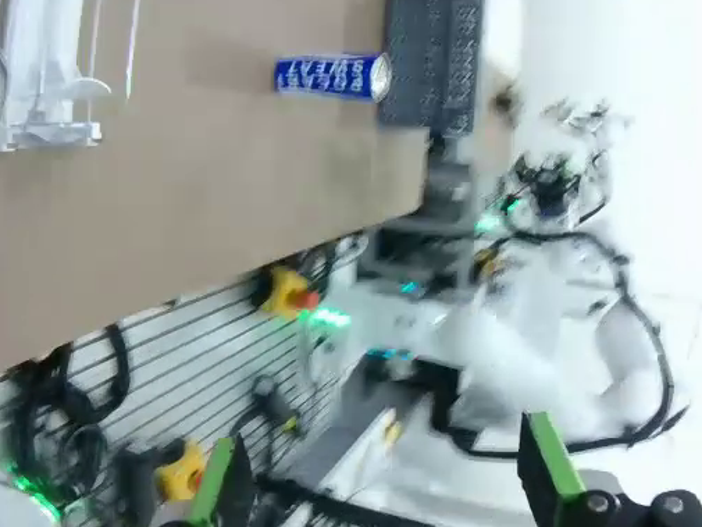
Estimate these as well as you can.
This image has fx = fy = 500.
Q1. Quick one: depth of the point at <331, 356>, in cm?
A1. ~107 centimeters

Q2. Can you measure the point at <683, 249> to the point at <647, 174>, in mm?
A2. ~712 millimeters

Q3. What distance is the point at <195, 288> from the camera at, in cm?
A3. ~52 centimeters

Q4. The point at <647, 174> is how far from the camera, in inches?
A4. ~145 inches

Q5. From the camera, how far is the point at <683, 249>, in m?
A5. ~3.62 meters

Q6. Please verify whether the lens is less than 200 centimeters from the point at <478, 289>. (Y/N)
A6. N

